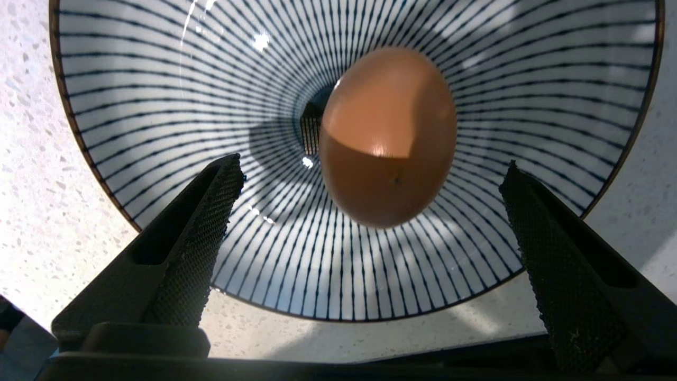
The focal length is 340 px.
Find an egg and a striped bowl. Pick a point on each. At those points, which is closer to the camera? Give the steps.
Egg: pixel (388, 137), depth ≈ 9.1 cm
Striped bowl: pixel (158, 69), depth ≈ 11.6 cm
Comparison: 9.1 < 11.6
Closer to the camera: egg
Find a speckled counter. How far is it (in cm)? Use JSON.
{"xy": [32, 223], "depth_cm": 17.3}
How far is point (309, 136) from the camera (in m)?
0.131
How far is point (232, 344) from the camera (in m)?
0.223
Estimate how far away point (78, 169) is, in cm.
15.5
